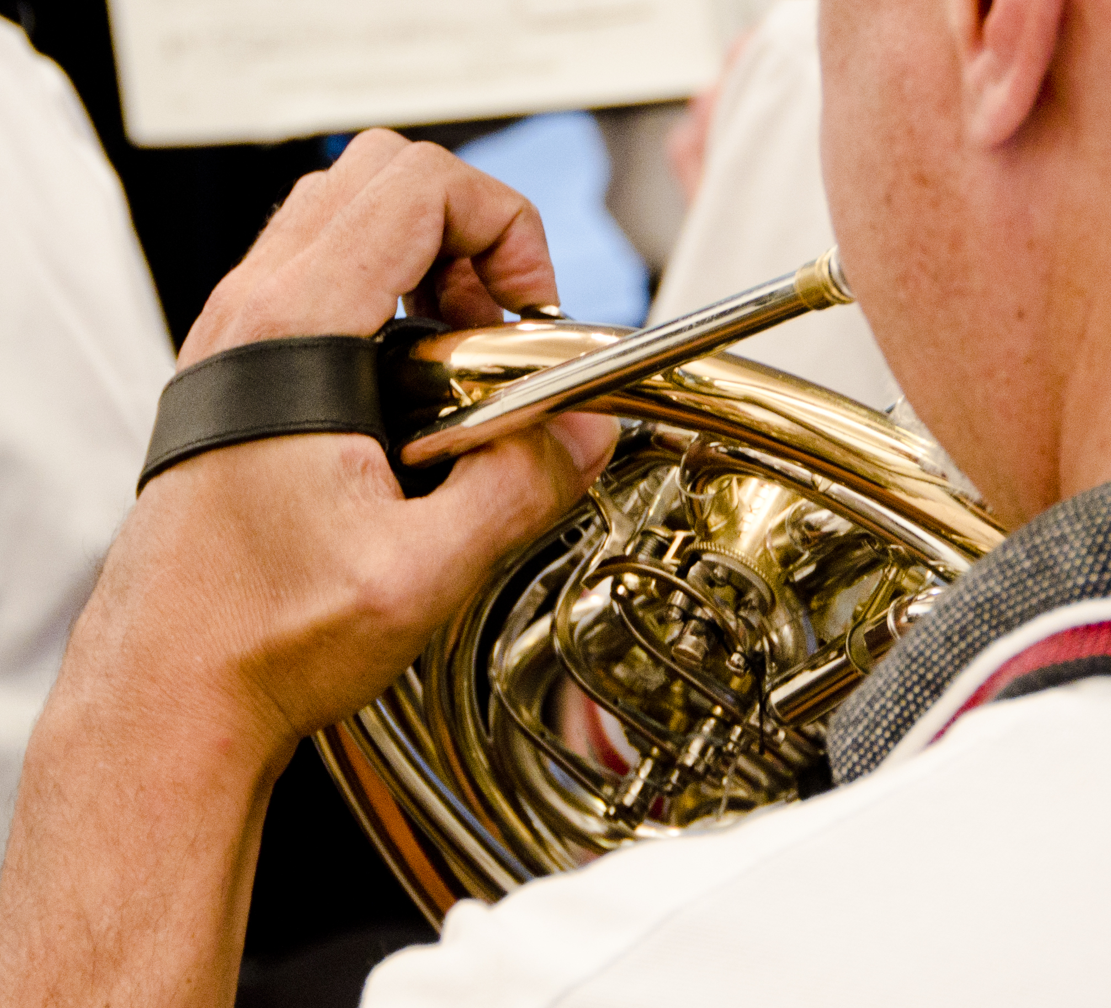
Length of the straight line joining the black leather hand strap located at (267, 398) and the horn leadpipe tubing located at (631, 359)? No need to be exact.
Approximately 4 inches.
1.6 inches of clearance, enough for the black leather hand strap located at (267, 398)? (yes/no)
Yes.
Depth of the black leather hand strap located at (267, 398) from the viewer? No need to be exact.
Approximately 19 inches.
